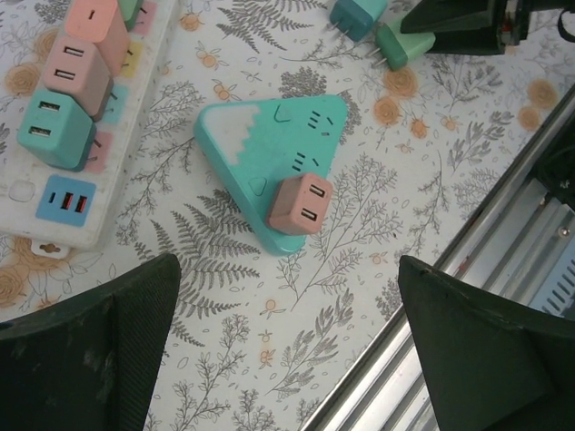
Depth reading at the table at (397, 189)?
Around 0.351 metres.
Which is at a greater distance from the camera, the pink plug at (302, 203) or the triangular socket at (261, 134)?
My answer is the triangular socket.
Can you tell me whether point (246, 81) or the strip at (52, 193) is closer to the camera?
The strip at (52, 193) sits closer.
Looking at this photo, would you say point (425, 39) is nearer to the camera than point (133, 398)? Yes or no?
No.
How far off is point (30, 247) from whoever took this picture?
It's 0.275 metres away.
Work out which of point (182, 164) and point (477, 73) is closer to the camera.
Point (182, 164).
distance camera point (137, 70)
The depth is 0.290 metres.
